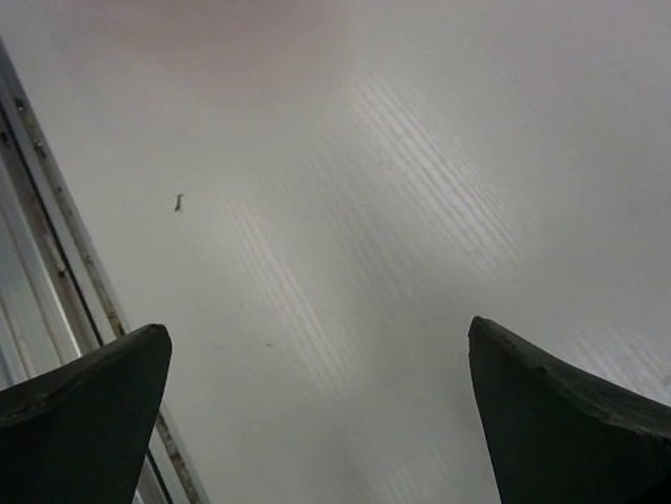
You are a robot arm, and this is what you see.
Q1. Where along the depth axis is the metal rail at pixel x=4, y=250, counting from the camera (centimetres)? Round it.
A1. 39cm

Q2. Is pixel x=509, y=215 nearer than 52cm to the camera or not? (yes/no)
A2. Yes

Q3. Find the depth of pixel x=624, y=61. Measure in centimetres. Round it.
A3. 26cm

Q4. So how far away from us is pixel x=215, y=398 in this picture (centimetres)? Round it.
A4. 30cm

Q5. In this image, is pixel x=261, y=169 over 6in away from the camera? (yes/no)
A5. Yes

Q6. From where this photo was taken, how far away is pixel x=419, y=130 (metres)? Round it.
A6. 0.29m

